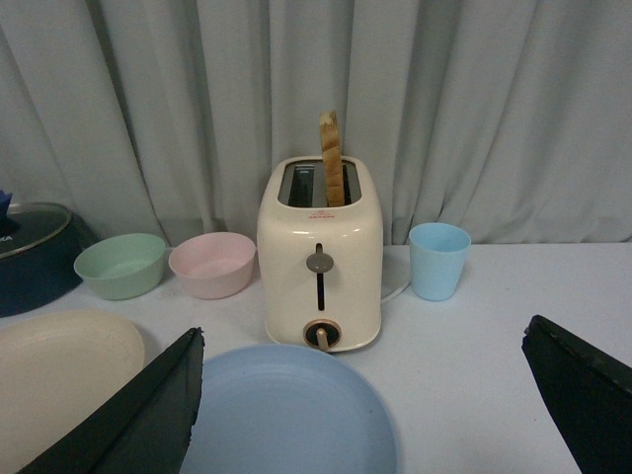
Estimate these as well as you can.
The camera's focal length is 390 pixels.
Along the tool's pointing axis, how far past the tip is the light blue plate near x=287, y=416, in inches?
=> 6.2 in in the pointing direction.
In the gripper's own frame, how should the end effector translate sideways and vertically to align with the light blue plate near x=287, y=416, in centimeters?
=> Shift 3.5 cm left and 25.2 cm down.
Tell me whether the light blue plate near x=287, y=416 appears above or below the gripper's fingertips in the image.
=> In the image, the light blue plate near x=287, y=416 is below the gripper's fingertips.
